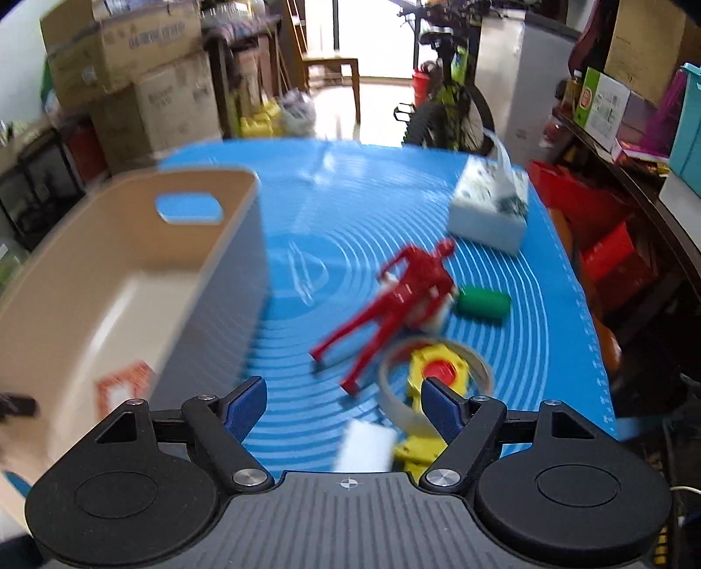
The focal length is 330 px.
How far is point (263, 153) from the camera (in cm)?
51.2
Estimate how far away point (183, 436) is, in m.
0.081
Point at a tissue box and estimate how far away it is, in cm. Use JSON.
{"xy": [493, 222], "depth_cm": 32.1}
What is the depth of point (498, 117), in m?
1.202
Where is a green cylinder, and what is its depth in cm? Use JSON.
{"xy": [476, 303], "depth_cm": 27.6}
